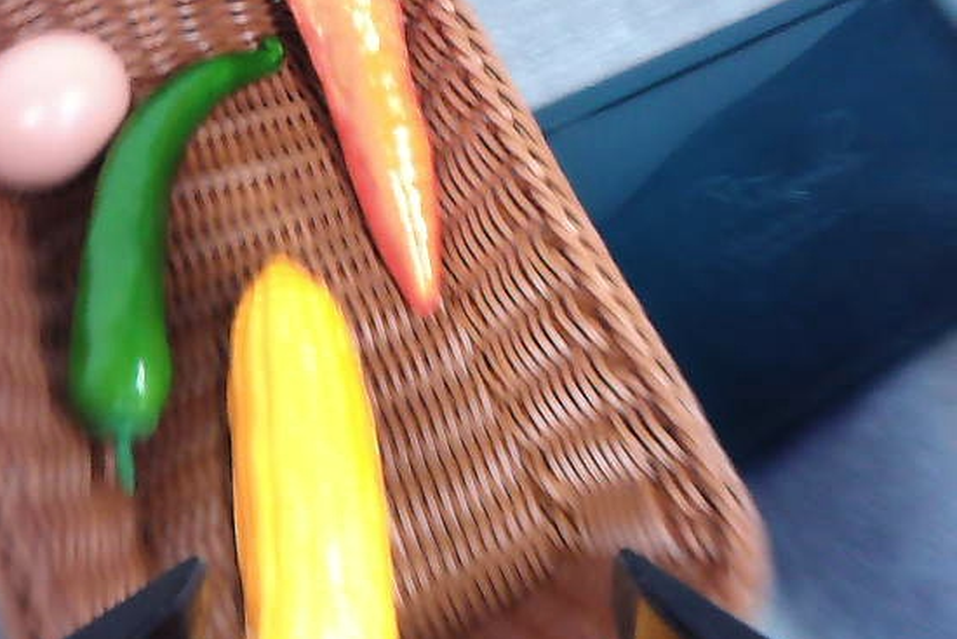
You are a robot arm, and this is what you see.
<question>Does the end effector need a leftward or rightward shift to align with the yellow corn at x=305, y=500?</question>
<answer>left</answer>
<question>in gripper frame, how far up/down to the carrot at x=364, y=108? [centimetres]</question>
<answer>up 6.5</answer>
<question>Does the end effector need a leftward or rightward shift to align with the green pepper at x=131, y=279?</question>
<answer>left</answer>
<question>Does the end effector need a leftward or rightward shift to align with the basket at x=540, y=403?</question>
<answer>right</answer>
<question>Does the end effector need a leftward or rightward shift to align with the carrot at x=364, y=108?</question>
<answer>left</answer>
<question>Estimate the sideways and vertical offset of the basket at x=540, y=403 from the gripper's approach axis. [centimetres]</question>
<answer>right 4.3, down 3.0</answer>
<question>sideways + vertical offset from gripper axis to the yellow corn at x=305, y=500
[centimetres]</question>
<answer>left 3.2, down 3.8</answer>
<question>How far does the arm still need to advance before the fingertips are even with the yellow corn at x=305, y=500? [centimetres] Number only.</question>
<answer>9.3</answer>
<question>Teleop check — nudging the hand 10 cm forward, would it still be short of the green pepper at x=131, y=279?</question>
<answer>yes</answer>
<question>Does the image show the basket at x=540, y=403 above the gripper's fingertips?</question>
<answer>yes</answer>
